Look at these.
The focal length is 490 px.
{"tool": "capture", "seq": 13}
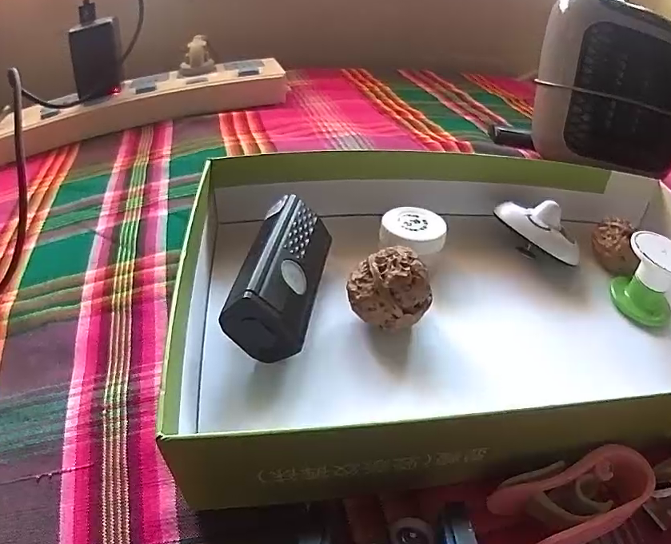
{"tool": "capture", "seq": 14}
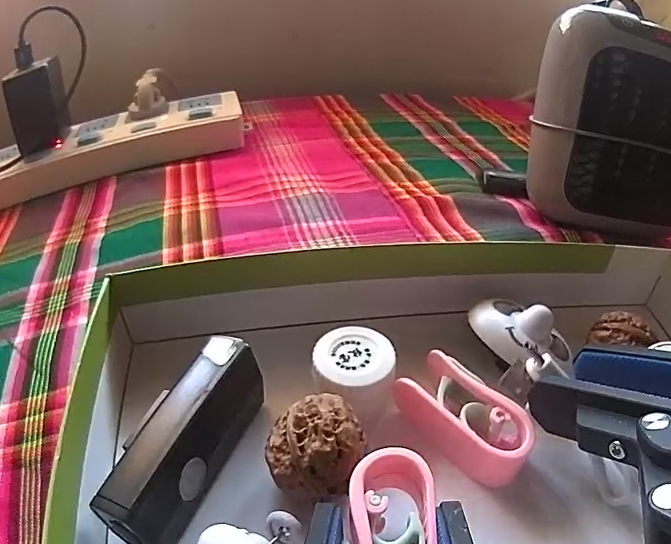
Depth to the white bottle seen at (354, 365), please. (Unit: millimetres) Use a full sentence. Looking through the camera, the white bottle seen at (354, 365) is about 150 mm away.
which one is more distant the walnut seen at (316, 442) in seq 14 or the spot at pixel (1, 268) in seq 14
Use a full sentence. Of the walnut seen at (316, 442) in seq 14 and the spot at pixel (1, 268) in seq 14, the one with the larger depth is the spot at pixel (1, 268) in seq 14.
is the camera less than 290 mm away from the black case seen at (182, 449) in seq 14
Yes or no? yes
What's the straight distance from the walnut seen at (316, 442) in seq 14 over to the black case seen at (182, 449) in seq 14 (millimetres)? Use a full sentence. The straight-line distance between the walnut seen at (316, 442) in seq 14 and the black case seen at (182, 449) in seq 14 is 36 mm.
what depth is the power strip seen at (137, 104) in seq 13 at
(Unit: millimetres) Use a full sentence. The power strip seen at (137, 104) in seq 13 sits 354 mm from the camera.
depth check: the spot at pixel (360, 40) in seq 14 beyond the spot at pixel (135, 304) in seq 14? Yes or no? yes
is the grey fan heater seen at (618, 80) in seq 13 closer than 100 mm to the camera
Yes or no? no
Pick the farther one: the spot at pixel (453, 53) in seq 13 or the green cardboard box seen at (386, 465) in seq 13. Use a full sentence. Comparing the green cardboard box seen at (386, 465) in seq 13 and the spot at pixel (453, 53) in seq 13, the more distant object is the spot at pixel (453, 53) in seq 13.
